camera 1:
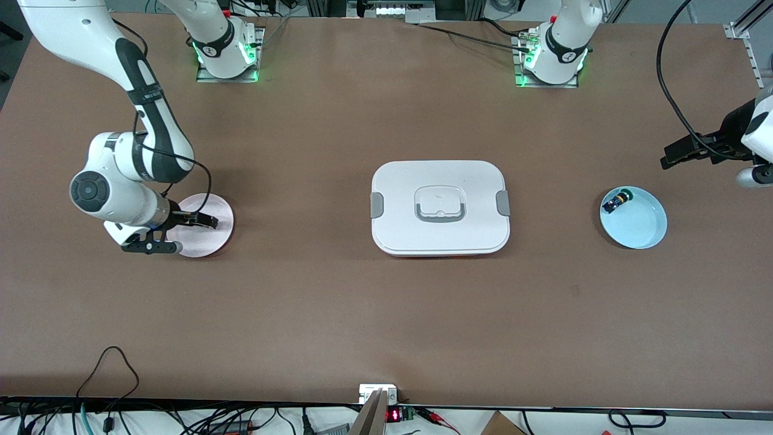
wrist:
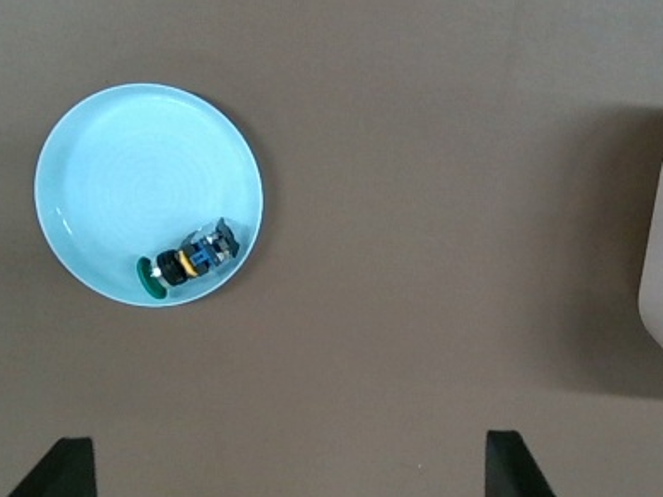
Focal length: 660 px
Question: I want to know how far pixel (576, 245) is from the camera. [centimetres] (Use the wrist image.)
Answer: 55.9

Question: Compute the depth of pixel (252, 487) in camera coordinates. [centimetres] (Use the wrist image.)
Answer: 62.3

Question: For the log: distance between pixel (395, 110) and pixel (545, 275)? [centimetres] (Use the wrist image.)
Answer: 19.2

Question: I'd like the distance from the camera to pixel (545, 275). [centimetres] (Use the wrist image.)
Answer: 56.6

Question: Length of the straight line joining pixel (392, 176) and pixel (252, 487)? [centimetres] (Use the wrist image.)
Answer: 31.3

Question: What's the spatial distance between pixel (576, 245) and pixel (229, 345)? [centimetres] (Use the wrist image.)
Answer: 30.9

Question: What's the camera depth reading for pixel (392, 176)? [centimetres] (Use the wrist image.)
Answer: 54.5

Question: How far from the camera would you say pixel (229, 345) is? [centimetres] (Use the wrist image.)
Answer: 58.5

